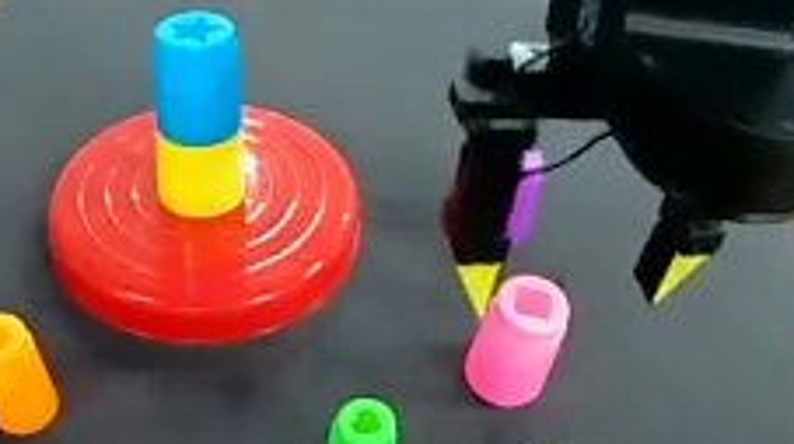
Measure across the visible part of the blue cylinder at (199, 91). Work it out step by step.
Physical size ~ 6.5 cm
Opposite edges: (199, 12), (199, 145)
Apparent size = 145 - 12 = 133 px
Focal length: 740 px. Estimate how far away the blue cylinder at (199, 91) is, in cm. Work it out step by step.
Distance = focal length * physical size / apparent size = 740 * 6.5 / 133 = 36.2 cm
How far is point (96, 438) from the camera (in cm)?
32.2
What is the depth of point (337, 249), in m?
0.387
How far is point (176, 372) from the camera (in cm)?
35.2
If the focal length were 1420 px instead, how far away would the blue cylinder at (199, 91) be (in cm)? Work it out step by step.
Distance = focal length * physical size / apparent size = 1420 * 6.5 / 133 = 69.4 cm
